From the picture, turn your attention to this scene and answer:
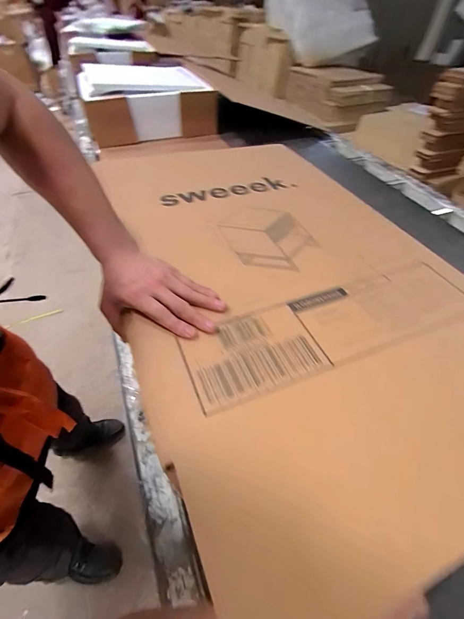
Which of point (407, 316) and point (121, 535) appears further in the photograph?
point (121, 535)

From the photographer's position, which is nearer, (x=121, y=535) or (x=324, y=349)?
(x=324, y=349)

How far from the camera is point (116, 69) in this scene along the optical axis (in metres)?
1.248

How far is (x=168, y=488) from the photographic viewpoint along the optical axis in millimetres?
416

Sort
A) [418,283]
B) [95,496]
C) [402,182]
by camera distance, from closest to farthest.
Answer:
1. [418,283]
2. [402,182]
3. [95,496]

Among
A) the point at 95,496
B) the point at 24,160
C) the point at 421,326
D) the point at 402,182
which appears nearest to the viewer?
the point at 24,160

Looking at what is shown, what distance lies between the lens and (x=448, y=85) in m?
1.583

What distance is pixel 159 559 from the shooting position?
367mm

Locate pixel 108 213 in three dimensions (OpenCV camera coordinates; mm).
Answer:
(-159, -124, 393)

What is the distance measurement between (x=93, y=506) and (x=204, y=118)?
1.506 meters

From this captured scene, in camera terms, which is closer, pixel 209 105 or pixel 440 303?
pixel 440 303

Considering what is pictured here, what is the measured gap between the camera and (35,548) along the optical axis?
639mm

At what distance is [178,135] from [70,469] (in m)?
1.345

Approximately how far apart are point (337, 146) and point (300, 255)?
97.1 centimetres

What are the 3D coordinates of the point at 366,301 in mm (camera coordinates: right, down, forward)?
(183, -11, 418)

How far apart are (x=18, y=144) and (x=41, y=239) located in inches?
78.59

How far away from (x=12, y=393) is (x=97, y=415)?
2.849ft

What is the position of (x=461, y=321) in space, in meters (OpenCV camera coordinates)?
(0.301, 0.016, 0.402)

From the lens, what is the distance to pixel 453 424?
1.093 feet

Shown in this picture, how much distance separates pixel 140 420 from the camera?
1.572ft

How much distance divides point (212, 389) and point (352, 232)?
0.367m

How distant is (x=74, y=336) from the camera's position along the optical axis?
1608mm

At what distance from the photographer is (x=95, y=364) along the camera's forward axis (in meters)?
1.500
